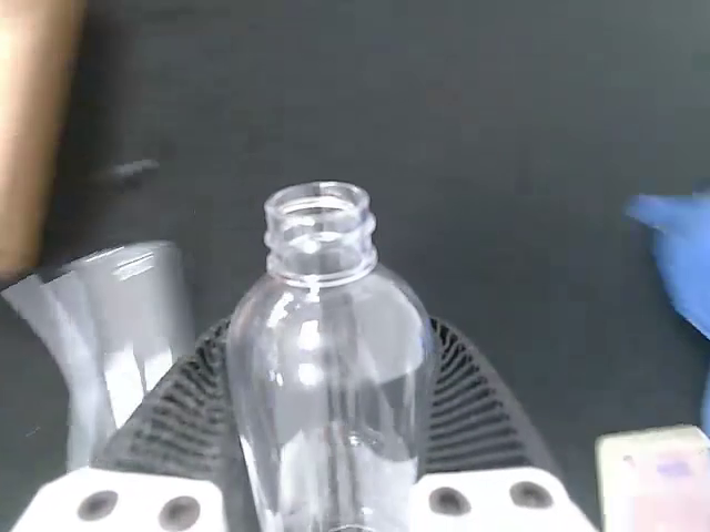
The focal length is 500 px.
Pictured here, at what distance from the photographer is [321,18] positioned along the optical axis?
11.85 inches

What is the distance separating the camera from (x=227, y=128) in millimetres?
280

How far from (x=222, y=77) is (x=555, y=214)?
21.3 cm

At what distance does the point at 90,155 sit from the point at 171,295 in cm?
8.4

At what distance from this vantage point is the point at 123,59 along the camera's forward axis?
27.4cm

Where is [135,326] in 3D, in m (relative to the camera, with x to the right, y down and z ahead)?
(-0.107, 0.033, 0.256)

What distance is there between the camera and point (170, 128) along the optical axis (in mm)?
274

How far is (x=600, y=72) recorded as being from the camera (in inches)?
13.10

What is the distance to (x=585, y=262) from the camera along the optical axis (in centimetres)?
31.0

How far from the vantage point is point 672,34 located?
1.140ft

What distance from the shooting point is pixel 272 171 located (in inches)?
11.06

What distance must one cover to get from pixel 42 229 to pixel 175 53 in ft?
0.388

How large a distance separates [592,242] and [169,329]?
0.254 meters

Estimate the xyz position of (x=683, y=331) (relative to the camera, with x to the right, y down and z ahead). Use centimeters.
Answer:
(21.1, 4.4, 31.6)

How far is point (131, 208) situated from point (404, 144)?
0.157 m

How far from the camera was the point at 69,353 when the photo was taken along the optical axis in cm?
24.9

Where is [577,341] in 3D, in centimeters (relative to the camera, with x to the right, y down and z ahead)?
(13.8, 4.8, 30.1)
